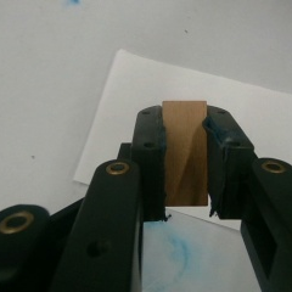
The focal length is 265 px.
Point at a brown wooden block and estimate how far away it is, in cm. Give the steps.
Location: (185, 151)
Edge pixels: (185, 101), (185, 204)
Apparent span = 204 - 101 = 103 px
Physical span ≈ 3.9 cm
Distance = focal length × physical span / apparent span = 265 × 3.9 / 103 = 10.0 cm
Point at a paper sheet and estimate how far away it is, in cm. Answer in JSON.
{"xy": [153, 91], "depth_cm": 19.8}
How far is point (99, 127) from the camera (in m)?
0.196
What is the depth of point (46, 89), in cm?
20.6
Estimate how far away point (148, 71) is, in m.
0.201
